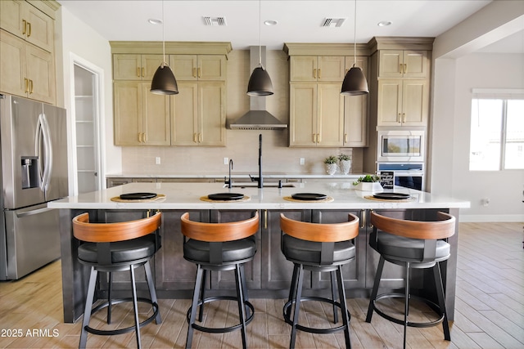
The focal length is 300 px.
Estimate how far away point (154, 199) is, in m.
2.12
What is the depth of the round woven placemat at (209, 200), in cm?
215.0
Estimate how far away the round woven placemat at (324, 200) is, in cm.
214.5
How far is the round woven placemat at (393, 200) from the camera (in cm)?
214.3
